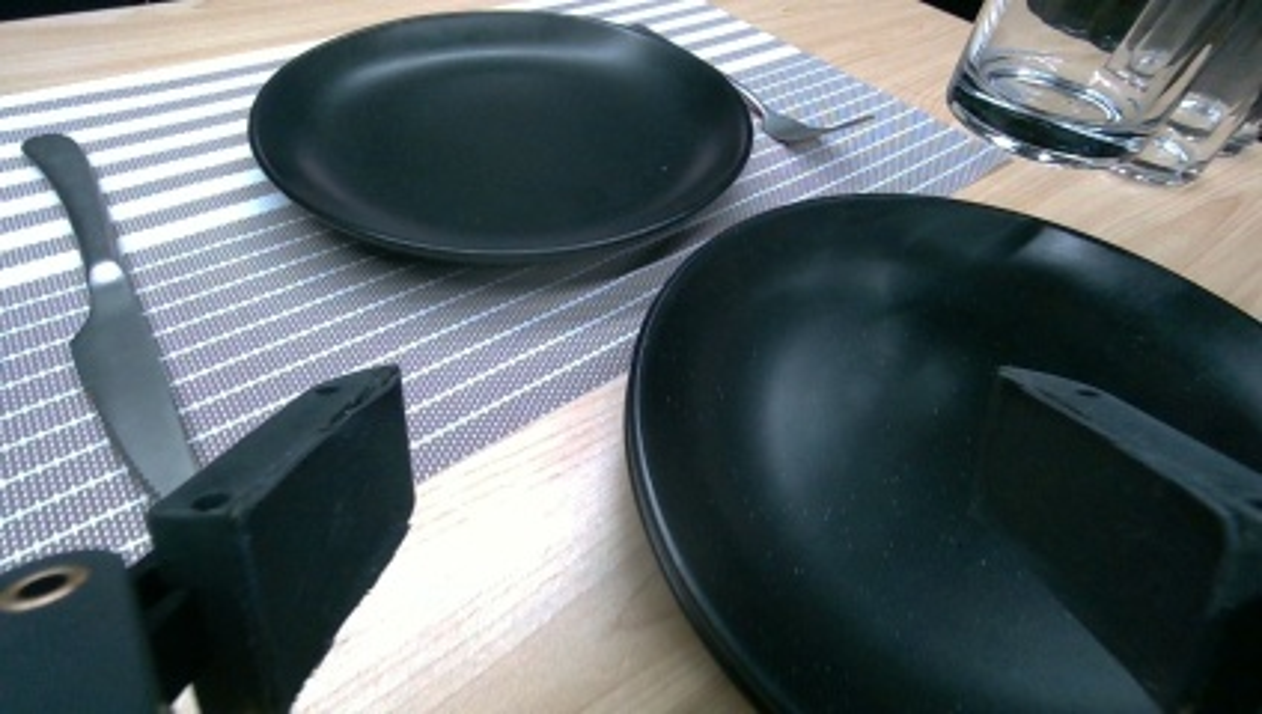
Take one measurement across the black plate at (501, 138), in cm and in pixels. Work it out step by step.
Real span: about 20.3 cm
Edges: (251, 136), (751, 136)
Apparent span = 751 - 251 = 500 px
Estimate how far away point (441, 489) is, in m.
0.184
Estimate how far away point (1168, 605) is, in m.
0.067
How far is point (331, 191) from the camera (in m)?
0.247
